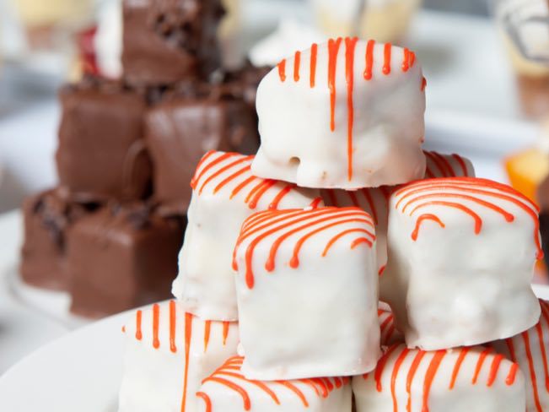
Input: If I'm looking through this camera, how far away is the stack of white cake bites at (331, 315), in meters?
Output: Roughly 0.439 m.
Input: Determine whether the chocolate square dessert at (195, 137) is narrower than 0.02 m.
Output: No.
Input: The white cake bite at (461, 262) — how wide is it in reality, in meters?
Output: Roughly 0.042 m.
Input: Camera distance of the chocolate square dessert at (195, 137), in meters?
Output: Roughly 0.671 m.
